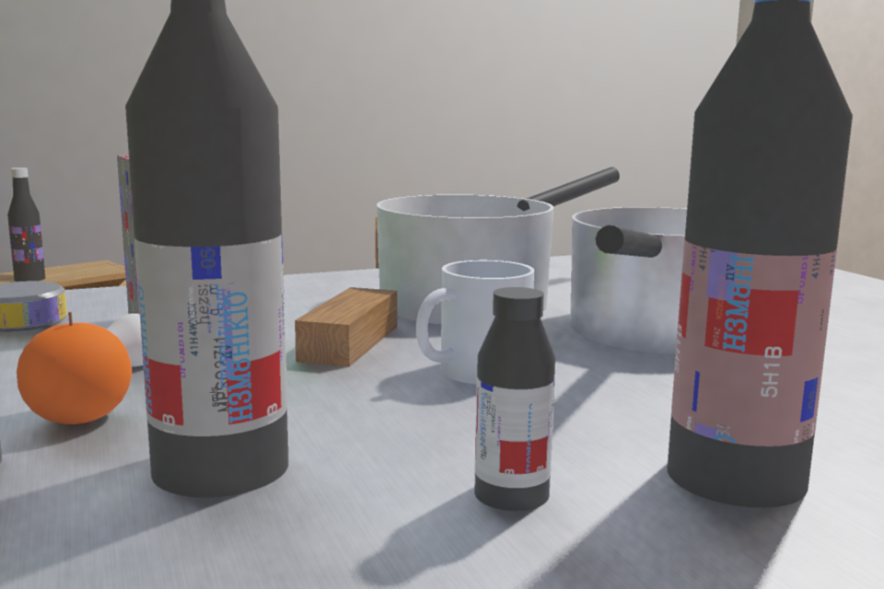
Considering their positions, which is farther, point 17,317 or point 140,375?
point 17,317

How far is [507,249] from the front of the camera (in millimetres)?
915

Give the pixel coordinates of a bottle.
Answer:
(759, 265)

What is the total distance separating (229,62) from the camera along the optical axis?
495mm

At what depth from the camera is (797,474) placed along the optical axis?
0.532 metres

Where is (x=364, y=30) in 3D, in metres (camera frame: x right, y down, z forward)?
(-0.272, -0.923, 3.059)

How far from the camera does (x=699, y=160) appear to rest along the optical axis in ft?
1.692

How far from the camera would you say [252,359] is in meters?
0.525

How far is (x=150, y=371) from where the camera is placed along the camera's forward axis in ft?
1.733

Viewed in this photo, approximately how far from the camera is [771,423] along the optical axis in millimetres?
516

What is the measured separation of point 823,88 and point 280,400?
0.368m

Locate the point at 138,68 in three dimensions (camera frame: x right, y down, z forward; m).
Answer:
(-1.079, -0.804, 3.110)

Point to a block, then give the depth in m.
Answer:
[345,326], 0.776 m

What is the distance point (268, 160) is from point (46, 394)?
9.75 inches

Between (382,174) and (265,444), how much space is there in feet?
8.805

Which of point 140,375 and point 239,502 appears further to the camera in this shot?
point 140,375

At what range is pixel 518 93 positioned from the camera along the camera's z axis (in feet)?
10.150

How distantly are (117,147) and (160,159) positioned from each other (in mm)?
2913

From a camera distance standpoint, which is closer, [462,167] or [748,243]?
[748,243]
